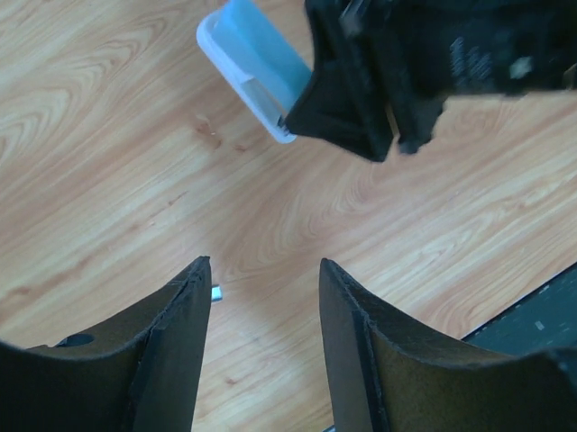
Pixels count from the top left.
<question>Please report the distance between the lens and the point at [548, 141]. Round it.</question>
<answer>37 cm</answer>
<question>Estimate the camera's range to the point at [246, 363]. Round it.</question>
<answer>35 cm</answer>
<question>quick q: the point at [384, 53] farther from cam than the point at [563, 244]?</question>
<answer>no</answer>
